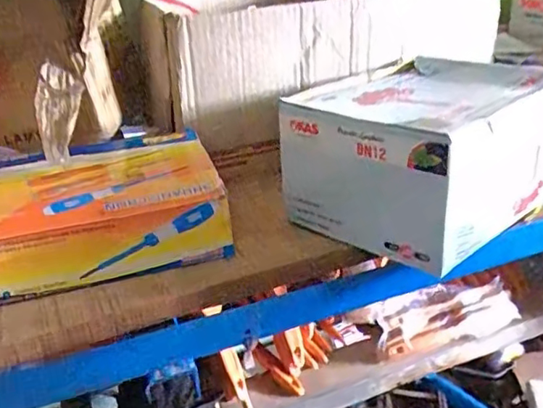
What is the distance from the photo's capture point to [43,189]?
41.1 cm

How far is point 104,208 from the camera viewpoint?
1.286 ft

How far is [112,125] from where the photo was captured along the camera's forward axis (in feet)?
1.638

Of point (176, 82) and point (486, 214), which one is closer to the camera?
point (486, 214)

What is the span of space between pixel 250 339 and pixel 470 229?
164mm

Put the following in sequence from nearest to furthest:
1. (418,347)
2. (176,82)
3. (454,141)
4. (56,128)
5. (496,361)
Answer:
1. (454,141)
2. (56,128)
3. (176,82)
4. (418,347)
5. (496,361)

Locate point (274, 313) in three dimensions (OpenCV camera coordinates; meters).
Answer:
(0.002, 0.073, 0.383)

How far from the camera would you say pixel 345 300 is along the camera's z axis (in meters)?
0.403

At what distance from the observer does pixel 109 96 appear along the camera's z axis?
50.0 cm

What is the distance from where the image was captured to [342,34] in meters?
0.544

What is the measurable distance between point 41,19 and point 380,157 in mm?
353

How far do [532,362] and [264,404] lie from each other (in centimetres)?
62.2

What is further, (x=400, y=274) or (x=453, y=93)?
(x=453, y=93)

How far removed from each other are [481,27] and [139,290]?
17.72 inches

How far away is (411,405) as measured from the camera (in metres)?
0.941

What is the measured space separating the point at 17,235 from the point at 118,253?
0.218 feet

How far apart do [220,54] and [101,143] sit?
129 millimetres

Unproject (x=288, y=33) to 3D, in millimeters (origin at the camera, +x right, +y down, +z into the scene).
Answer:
(15, -153, 516)

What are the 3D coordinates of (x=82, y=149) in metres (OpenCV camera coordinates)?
(-0.159, -0.046, 0.478)

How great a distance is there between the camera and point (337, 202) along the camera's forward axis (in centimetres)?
43.3

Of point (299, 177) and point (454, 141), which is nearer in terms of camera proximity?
point (454, 141)

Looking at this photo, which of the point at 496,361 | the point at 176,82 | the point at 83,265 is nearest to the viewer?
the point at 83,265

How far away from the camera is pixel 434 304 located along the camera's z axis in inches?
27.68
